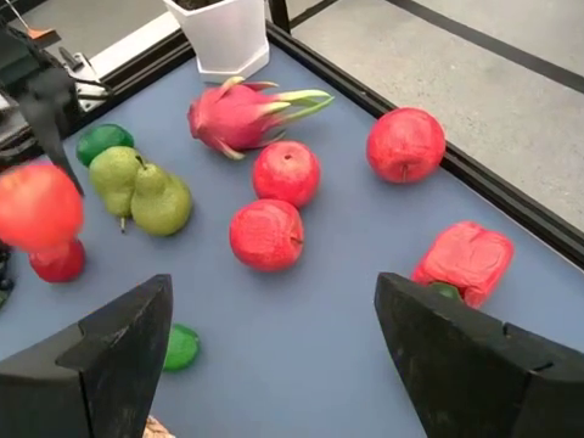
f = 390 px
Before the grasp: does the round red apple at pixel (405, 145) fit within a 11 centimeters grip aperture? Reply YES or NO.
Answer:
YES
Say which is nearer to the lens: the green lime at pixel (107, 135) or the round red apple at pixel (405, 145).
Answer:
the round red apple
